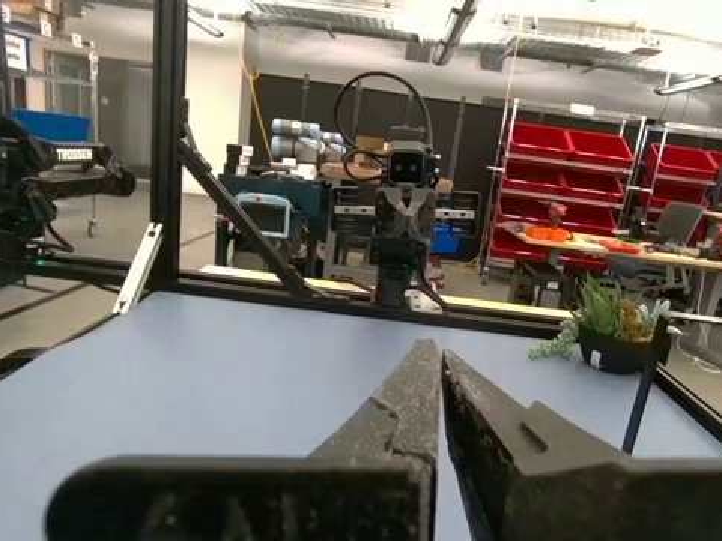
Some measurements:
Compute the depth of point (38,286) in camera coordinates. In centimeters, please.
347 cm
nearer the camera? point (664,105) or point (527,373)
Point (527,373)
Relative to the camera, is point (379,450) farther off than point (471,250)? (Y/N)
N
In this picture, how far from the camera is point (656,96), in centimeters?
442 cm
